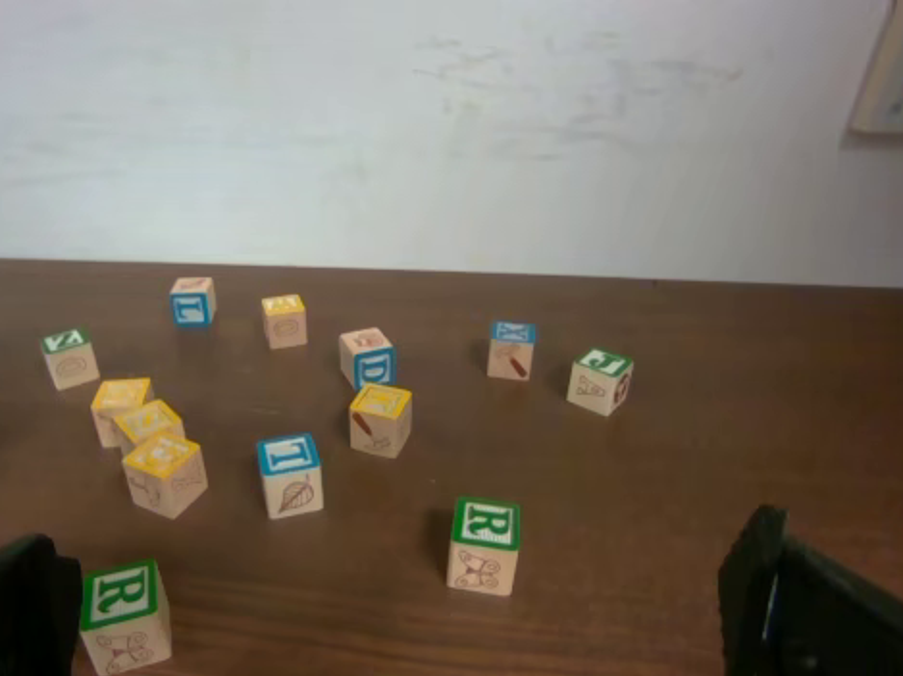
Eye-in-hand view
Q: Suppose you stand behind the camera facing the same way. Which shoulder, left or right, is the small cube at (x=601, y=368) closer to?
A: right
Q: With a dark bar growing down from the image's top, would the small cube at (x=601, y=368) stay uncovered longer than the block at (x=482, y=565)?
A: no
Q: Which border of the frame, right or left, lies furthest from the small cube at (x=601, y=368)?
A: left
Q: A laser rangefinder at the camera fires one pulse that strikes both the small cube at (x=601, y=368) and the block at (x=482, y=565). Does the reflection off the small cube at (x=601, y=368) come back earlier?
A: no
